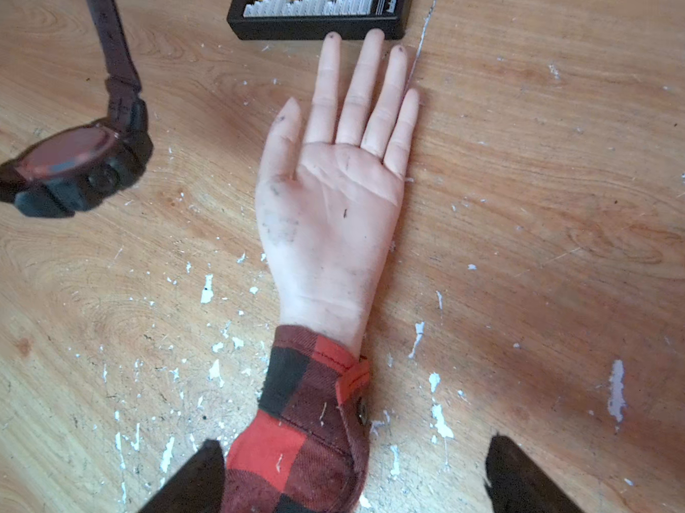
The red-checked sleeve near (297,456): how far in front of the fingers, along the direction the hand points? 38 millimeters
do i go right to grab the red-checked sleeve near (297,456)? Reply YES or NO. NO
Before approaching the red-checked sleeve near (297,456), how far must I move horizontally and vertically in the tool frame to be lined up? left: 28 millimeters; down: 53 millimeters
